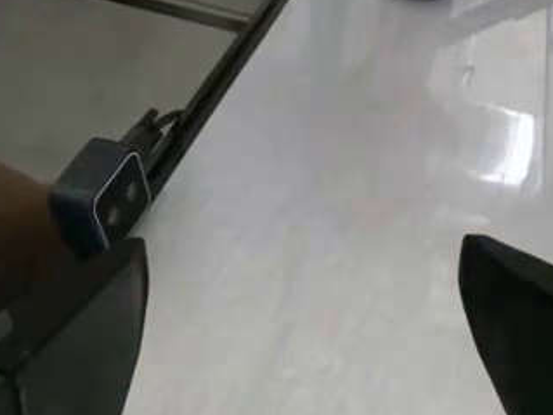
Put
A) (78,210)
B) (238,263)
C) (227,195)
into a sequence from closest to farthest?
(78,210), (238,263), (227,195)

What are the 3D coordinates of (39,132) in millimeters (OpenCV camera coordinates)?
(-636, -200, 1483)

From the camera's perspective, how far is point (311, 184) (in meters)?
0.34

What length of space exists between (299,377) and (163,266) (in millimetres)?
90

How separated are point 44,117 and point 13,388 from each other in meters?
1.60

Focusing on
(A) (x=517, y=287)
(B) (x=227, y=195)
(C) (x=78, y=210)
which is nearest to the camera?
(A) (x=517, y=287)

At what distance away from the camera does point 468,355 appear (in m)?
0.28

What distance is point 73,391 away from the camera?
7.6 centimetres

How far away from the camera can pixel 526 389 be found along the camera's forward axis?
89 millimetres

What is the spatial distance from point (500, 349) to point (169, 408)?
0.19m

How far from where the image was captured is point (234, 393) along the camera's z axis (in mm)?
257

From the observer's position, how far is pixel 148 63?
1.69 meters

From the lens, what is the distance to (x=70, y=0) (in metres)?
1.88

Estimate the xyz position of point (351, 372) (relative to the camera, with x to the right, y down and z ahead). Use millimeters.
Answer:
(34, 76, 268)

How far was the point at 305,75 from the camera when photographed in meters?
0.40

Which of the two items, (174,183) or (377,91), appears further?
(377,91)

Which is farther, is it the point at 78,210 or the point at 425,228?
the point at 425,228

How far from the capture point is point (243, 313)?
0.28 metres

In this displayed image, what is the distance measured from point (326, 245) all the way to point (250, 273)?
0.04 meters

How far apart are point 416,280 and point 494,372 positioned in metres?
0.21

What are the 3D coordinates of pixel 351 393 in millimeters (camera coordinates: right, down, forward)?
(33, 83, 261)

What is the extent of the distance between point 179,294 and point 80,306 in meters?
0.21

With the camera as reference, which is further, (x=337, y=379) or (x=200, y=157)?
(x=200, y=157)
